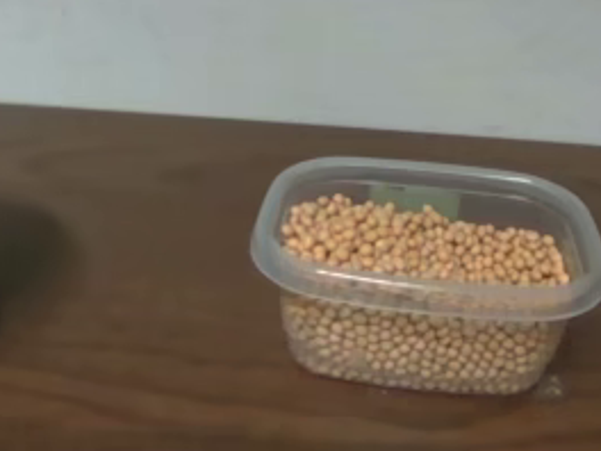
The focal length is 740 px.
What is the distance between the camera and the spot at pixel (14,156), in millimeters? 560 millimeters
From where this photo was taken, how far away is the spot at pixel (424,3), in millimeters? 561 millimeters
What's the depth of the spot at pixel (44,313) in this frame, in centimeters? 39.9 centimeters
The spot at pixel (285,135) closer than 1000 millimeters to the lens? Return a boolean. true
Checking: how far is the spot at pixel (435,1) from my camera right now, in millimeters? 559 millimeters
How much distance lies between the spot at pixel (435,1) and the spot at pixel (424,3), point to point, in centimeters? 0.9 centimeters
